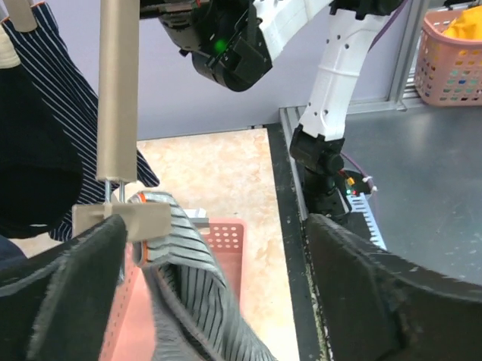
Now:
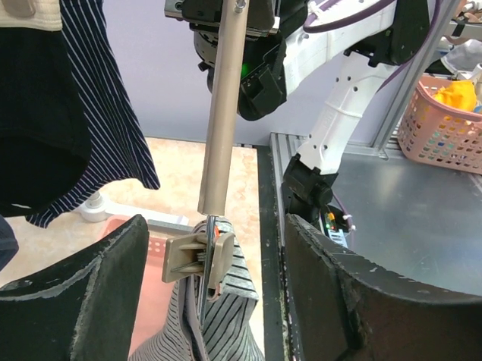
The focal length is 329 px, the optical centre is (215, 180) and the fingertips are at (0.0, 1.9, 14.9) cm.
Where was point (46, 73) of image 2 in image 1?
[20, 104]
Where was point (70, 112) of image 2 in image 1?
[51, 134]
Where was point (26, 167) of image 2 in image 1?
[30, 191]
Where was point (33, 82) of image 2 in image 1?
[11, 115]
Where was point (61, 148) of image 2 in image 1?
[54, 167]
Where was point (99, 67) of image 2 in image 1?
[72, 86]
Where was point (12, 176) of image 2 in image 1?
[21, 200]
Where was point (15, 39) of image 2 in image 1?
out of view
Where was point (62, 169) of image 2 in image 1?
[61, 186]
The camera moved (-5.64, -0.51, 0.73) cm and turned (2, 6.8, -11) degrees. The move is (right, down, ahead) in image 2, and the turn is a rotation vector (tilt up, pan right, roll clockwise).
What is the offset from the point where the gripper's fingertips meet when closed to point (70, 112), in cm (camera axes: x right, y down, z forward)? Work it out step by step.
Same point in image 1: (51, 134)
Lens distortion: small
Corrected for the turn = (51, 134) rotated by (-2, -6.8, 11) degrees = (12, 107)
Parallax in x = 12 - 70 = -58 px
Pixels from centre = 12 - 215 = -203 px
Depth = (focal length × move right - pixels from centre × move ahead) / parallax = (329 × (-5.64) - (-203) × 0.73) / (-58) = (-1855.56 - (-148.19)) / (-58) = -1707.37 / (-58) = 29.4 cm
Right of the camera = (x - centre x) × depth / focal length = (70 - 215) × 29.4 / 329 = -13.0 cm
Down from the camera = (y - centre y) × depth / focal length = (112 - 180) × 29.4 / 329 = -6.1 cm
Offset = (right, down, depth) - fingertips = (-13.0, -6.1, 29.4) - (0.0, 1.9, 14.9) = (-13.0, -8.0, 14.5) cm
Between the fingers? no
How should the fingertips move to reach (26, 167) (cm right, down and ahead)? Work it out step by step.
Same point in image 1: (30, 191)
Lens distortion: small
Corrected for the turn = (30, 191) rotated by (-2, -6.8, 11) degrees = (-25, 161)
Parallax in x = -25 - 26 = -51 px
Pixels from centre = -25 - 215 = -240 px
Depth = (focal length × move right - pixels from centre × move ahead) / parallax = (329 × (-5.64) - (-240) × 0.73) / (-51) = (-1855.56 - (-175.2)) / (-51) = -1680.36 / (-51) = 32.9 cm
Right of the camera ≈ -19.1 cm
Down from the camera ≈ -1.3 cm
Offset = (right, down, depth) - fingertips = (-19.1, -1.3, 32.9) - (0.0, 1.9, 14.9) = (-19.1, -3.2, 18.0) cm
Between the fingers? no
